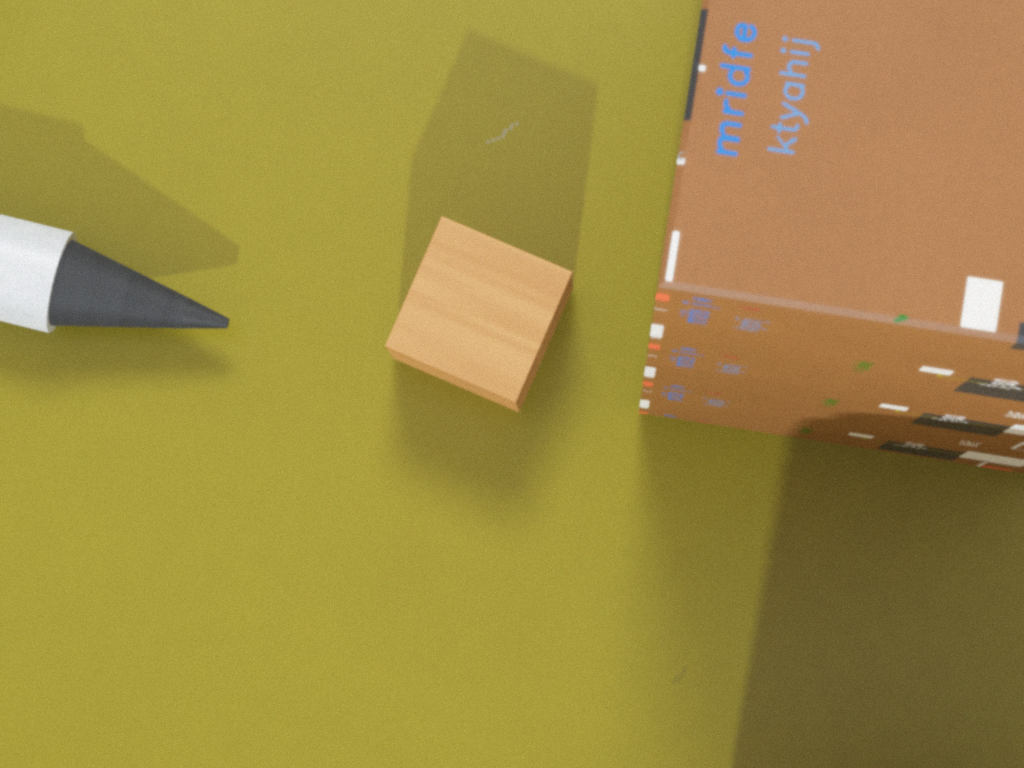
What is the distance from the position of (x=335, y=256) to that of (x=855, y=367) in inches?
6.46

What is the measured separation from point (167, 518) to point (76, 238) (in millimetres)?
50

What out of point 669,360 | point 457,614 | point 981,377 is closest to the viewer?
point 981,377

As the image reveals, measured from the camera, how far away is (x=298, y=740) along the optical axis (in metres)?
0.578

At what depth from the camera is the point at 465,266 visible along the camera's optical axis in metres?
0.561

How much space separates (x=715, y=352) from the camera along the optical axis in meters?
0.451

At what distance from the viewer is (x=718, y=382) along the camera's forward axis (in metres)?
0.496

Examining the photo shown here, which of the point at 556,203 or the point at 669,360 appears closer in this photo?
the point at 669,360

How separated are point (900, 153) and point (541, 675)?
8.36 inches

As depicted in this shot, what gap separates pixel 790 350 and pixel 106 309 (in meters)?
0.174

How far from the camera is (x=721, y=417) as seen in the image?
1.842 feet

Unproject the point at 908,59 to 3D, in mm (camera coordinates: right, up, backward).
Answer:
(45, 37, -384)

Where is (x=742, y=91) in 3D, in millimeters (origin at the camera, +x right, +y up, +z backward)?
(26, 33, -385)

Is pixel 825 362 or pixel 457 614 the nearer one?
pixel 825 362

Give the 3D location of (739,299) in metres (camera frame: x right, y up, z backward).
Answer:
(0.026, 0.010, -0.384)

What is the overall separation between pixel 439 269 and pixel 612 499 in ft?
0.171

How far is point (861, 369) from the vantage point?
1.449 ft

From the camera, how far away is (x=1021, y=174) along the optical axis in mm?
383

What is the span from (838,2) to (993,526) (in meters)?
0.209

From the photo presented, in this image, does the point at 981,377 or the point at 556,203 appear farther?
the point at 556,203

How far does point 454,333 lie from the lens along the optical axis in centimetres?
56.0

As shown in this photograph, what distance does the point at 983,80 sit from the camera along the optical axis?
0.384 m

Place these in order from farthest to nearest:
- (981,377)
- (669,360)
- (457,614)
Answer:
1. (457,614)
2. (669,360)
3. (981,377)
